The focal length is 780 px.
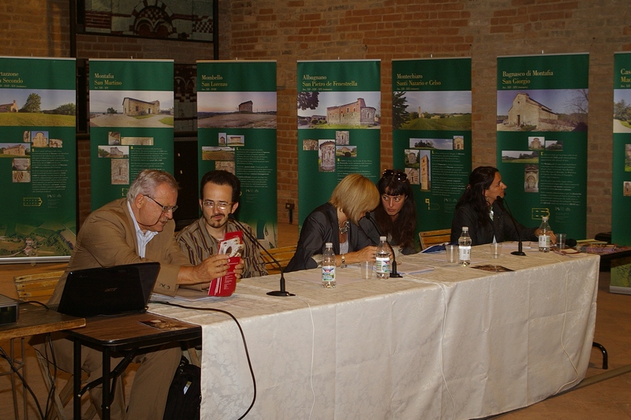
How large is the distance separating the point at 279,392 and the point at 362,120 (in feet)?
14.7

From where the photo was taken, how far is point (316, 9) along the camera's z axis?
10266mm

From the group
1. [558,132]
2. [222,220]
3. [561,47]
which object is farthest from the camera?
[561,47]

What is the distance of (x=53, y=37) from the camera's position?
370 inches

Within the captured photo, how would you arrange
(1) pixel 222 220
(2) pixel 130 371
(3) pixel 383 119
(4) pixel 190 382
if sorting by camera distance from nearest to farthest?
(4) pixel 190 382
(1) pixel 222 220
(2) pixel 130 371
(3) pixel 383 119

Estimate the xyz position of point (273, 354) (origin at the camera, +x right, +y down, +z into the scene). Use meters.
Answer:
(-0.17, 0.57, 3.11)

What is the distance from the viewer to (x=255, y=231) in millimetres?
7555

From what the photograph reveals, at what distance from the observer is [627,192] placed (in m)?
6.69

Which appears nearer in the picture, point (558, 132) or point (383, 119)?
point (558, 132)

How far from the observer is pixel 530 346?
416 cm

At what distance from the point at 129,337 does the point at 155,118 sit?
490 cm

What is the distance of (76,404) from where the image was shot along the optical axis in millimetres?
2840

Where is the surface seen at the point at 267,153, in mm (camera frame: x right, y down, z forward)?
(-457, -544, 7516)

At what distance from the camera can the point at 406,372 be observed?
142 inches

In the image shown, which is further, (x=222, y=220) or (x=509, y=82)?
(x=509, y=82)

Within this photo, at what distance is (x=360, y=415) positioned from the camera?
11.2ft

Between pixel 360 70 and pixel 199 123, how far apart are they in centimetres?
165

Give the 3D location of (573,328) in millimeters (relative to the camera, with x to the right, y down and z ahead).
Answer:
(1458, 674, 4438)

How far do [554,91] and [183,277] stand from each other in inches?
186

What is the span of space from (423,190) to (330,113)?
3.82ft

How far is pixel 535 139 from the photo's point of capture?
23.1ft

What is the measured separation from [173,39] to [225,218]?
6971mm

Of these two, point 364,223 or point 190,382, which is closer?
point 190,382
